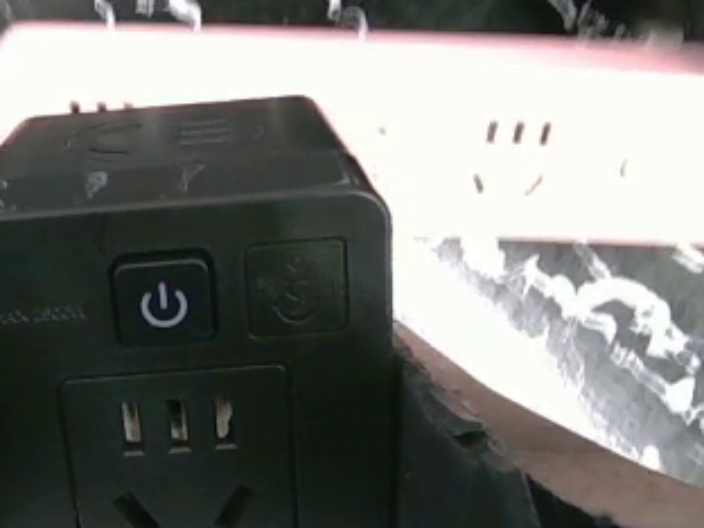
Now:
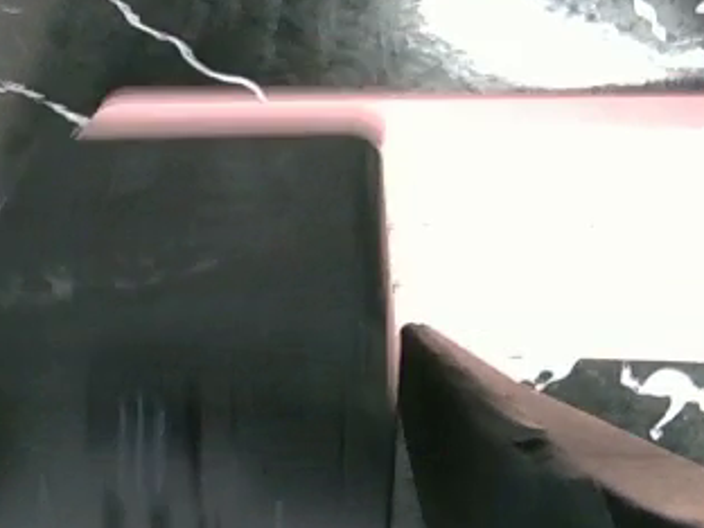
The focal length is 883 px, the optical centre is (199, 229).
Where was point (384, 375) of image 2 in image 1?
moved
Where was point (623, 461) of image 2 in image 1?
on the gripper
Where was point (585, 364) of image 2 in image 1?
hidden
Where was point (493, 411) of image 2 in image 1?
on the gripper
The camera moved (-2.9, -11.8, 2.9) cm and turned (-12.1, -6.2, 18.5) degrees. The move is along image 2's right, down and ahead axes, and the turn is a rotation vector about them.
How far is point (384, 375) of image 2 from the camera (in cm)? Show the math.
Same point in image 1: it moved, so can't triangulate
Depth by eye ≈ 11.6 cm
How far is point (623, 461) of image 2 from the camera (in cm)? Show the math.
Same point in image 1: it moves with the camera, so can't triangulate
Depth by eye ≈ 8.6 cm
